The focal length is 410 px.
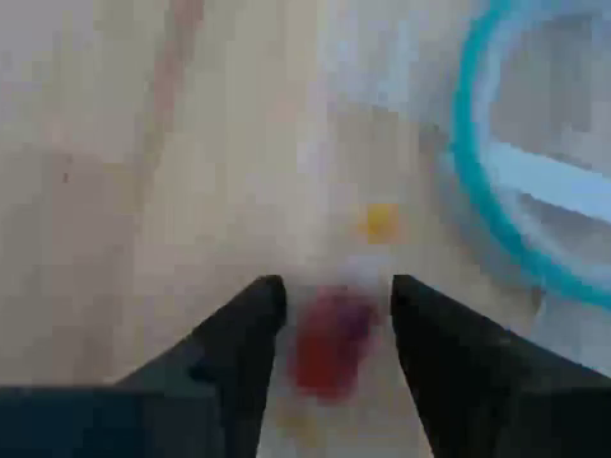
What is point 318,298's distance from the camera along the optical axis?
11.1 cm

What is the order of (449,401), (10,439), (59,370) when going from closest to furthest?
(10,439) → (449,401) → (59,370)

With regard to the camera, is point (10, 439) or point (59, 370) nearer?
point (10, 439)

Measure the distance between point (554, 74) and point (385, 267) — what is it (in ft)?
0.259

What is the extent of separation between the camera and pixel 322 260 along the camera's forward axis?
11.2 cm

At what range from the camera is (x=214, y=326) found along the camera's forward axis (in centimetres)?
7.6

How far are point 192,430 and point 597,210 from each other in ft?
0.416

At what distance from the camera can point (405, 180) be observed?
0.388 feet

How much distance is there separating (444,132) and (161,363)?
0.324 ft

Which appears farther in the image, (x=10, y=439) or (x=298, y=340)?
(x=298, y=340)

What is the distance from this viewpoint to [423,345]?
85 mm

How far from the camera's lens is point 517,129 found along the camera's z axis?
0.121 meters

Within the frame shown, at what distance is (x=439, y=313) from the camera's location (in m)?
0.082

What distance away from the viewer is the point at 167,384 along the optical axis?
5.8 centimetres

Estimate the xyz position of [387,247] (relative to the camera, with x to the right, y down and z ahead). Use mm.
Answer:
(23, 5, 115)

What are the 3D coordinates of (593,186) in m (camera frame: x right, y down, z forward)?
(0.085, -0.013, 0.122)

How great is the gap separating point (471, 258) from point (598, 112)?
6.1 centimetres
